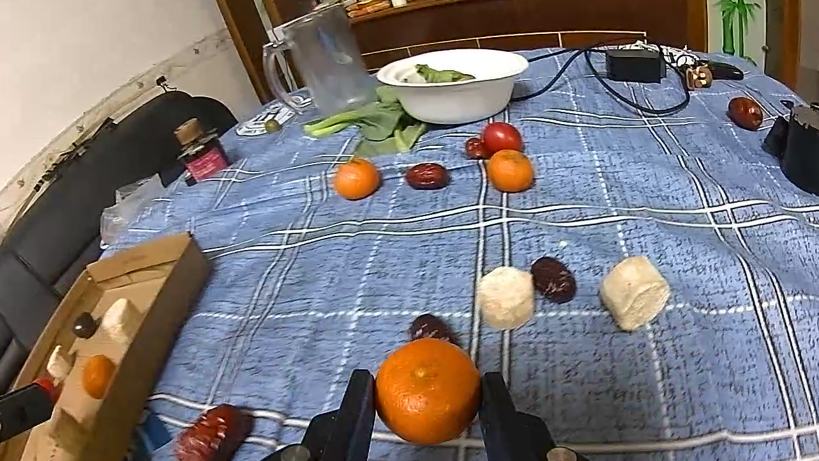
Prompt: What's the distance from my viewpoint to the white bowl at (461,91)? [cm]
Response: 31.7 centimetres

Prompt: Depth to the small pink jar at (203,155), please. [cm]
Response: 43.3 centimetres

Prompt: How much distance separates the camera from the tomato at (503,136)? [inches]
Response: 11.4 inches

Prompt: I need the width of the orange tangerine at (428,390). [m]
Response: 0.030 metres

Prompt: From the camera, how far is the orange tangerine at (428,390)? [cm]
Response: 10.6 centimetres

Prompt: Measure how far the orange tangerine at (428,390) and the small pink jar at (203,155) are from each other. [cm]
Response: 47.5 centimetres

